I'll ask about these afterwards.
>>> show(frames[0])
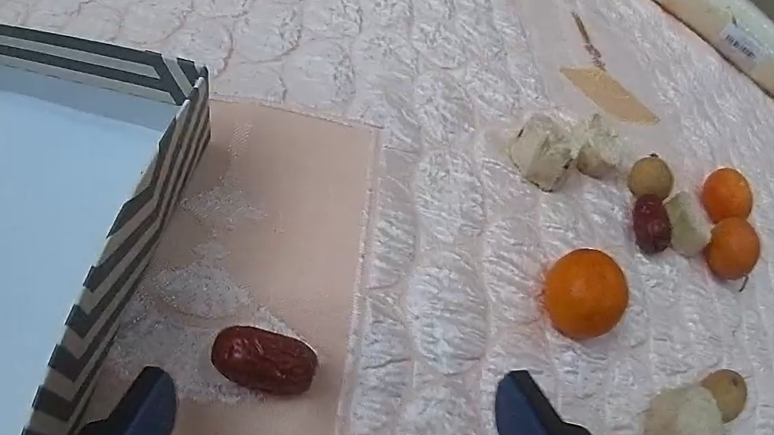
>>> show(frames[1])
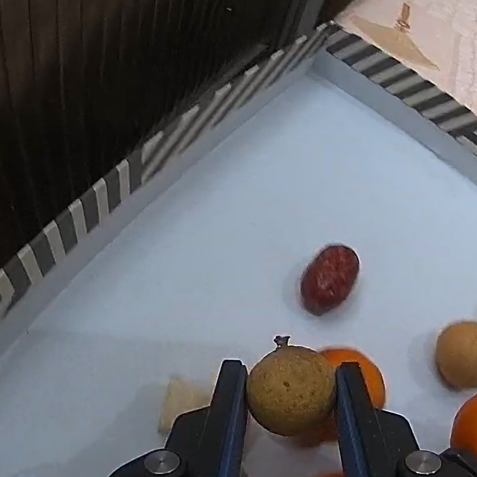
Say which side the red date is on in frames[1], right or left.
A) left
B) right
B)
